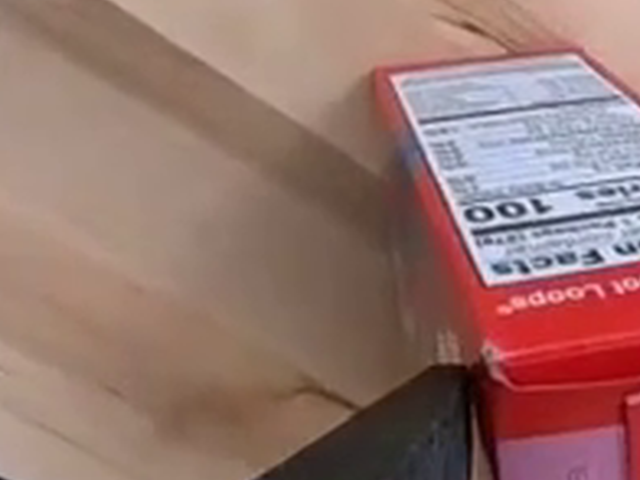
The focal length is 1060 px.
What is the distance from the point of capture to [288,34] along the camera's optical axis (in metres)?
0.204

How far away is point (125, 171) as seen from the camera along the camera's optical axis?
0.698ft

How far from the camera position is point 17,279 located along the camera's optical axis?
219mm

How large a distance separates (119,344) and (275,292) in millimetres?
31

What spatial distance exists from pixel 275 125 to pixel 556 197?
0.299 feet

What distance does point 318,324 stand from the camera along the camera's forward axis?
0.226 m

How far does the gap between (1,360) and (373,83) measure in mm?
89

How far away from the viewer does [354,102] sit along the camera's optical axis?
20.9 cm

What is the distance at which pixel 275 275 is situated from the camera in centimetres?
22.1

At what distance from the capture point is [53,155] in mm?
211

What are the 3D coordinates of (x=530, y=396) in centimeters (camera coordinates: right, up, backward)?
(1.9, -1.4, -9.5)

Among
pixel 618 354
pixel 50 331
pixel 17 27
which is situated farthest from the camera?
pixel 50 331

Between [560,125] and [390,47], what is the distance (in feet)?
0.190

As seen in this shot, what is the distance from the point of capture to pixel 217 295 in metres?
0.222

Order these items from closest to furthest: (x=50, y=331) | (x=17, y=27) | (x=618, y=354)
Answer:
1. (x=618, y=354)
2. (x=17, y=27)
3. (x=50, y=331)

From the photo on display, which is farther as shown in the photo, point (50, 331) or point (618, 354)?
point (50, 331)

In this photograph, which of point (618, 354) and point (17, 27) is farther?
point (17, 27)

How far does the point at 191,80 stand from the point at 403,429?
0.427ft

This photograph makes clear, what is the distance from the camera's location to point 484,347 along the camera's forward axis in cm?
9.7

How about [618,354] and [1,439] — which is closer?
[618,354]

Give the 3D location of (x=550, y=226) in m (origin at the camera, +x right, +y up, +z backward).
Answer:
(0.026, 0.001, -0.120)

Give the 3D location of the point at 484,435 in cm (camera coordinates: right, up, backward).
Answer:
(1.6, -1.9, -10.1)

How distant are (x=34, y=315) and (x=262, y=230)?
0.045m
